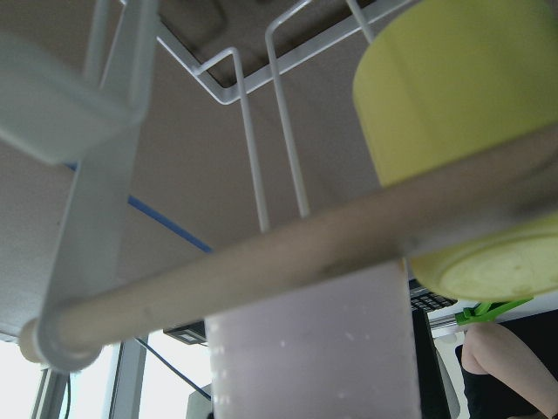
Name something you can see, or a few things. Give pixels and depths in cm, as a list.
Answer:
- pale pink cup (315, 349): 9.1 cm
- yellow cup (452, 113): 11.4 cm

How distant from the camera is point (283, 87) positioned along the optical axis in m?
0.25

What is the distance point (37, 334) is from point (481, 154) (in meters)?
0.10

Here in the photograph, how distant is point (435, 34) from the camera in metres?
0.12

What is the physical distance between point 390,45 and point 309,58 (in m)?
0.10

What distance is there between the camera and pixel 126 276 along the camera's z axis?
44.1cm

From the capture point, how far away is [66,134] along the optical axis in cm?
6.5

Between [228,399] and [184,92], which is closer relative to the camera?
[228,399]

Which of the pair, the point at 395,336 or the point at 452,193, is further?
the point at 395,336

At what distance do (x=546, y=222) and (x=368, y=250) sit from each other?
2.12 inches

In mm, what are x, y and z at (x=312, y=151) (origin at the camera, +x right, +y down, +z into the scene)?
(24, -42, 300)

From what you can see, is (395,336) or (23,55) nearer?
(23,55)

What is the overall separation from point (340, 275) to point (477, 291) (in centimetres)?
7.2

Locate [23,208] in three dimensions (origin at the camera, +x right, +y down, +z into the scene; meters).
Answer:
(-0.212, 0.000, 0.333)

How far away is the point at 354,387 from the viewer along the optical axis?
9.1cm

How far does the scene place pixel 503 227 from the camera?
0.06m

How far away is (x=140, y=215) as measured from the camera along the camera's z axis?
351 mm

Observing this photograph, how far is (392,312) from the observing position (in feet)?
0.33
